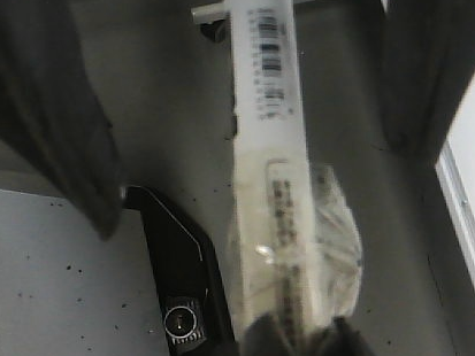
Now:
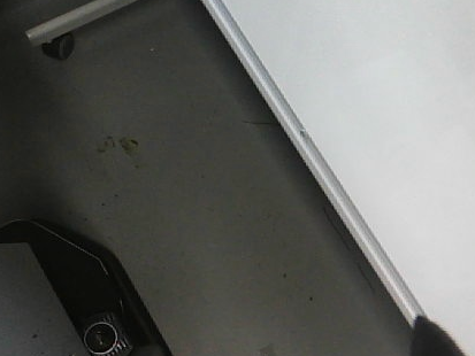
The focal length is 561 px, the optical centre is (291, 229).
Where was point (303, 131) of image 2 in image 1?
[464, 201]
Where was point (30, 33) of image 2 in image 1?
[195, 11]
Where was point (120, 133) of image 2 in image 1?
hidden
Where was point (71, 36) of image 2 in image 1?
[230, 22]
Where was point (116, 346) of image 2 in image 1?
[192, 334]
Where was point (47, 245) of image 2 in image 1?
[155, 217]
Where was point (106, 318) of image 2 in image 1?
[190, 304]
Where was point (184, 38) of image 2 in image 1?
[336, 49]
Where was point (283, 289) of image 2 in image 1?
[363, 325]
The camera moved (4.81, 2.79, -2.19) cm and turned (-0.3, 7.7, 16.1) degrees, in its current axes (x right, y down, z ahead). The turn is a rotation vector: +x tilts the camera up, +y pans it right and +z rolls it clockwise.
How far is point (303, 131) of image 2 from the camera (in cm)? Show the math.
Same point in image 1: (464, 201)
Lens distortion: small
Without the rotation = (464, 201) rotated by (0.3, -7.7, -16.1) degrees = (371, 164)
Parallax in x = 371 − 303 = 68 px
Pixels from centre = 371 − 291 = 80 px
Depth = (focal length × move right − pixels from centre × move ahead) / parallax = (561 × 4.81 − 80 × (-2.19)) / 68 = (2698.41 − (-175.2)) / 68 = 2873.61 / 68 = 42.3 cm
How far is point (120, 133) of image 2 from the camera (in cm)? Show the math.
Same point in image 1: hidden, so can't triangulate
Estimated depth ≈ 97.6 cm
